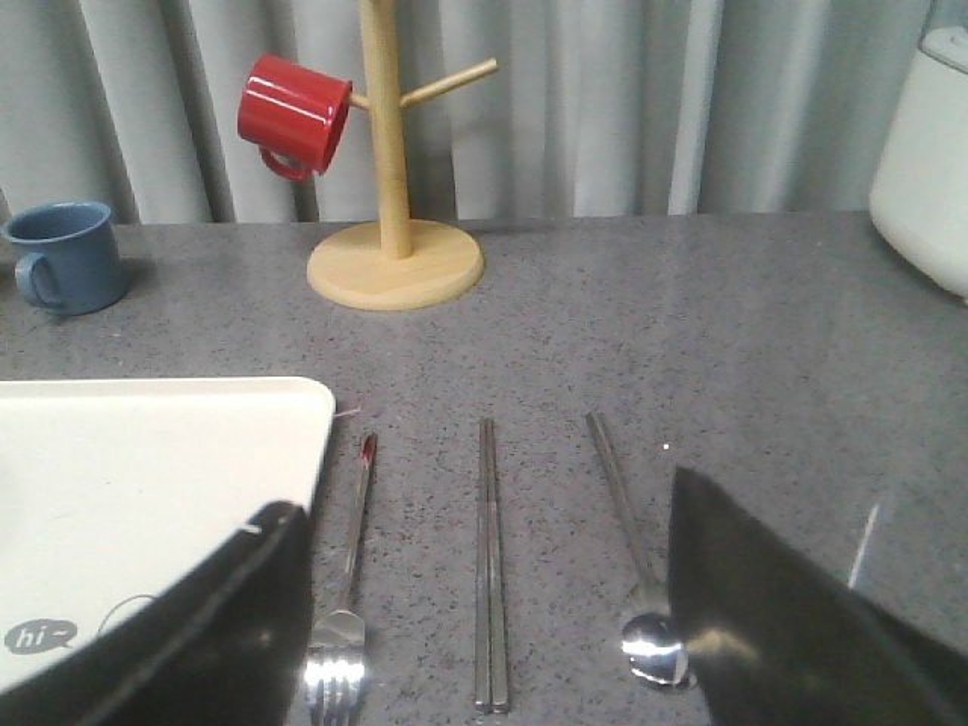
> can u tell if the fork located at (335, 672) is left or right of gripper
left
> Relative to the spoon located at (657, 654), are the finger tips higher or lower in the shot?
Higher
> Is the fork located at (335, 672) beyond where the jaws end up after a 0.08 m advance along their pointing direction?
Yes
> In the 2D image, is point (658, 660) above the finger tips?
No
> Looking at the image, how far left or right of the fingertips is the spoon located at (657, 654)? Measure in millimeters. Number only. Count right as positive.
74
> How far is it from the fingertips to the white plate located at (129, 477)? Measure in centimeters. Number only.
37.3
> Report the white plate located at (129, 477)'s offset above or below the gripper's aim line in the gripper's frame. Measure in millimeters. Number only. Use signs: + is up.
-149
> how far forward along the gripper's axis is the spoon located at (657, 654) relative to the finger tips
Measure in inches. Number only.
6.5
